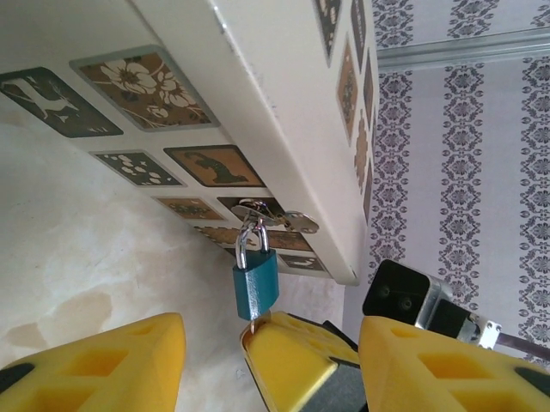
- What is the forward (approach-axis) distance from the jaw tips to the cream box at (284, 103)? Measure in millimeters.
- Looks like 23 millimeters.
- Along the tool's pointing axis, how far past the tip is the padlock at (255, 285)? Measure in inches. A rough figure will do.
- Approx. 2 inches.
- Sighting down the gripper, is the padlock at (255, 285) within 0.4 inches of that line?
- no
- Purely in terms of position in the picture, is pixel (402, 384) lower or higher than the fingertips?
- Pixel (402, 384) is lower in the picture.
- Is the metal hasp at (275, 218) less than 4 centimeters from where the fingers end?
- no
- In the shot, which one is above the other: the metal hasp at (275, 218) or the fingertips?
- In the shot, the metal hasp at (275, 218) is above the fingertips.
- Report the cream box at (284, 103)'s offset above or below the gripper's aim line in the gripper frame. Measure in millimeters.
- It's 58 millimeters up in the gripper's frame.
